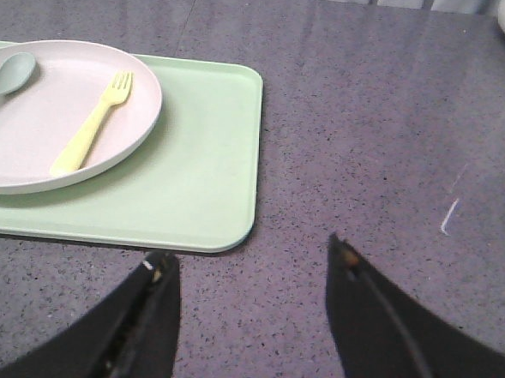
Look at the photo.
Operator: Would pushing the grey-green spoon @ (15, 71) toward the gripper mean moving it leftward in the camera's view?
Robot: no
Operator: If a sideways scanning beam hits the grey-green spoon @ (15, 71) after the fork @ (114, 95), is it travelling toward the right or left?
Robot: left
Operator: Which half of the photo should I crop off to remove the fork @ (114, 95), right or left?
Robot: left
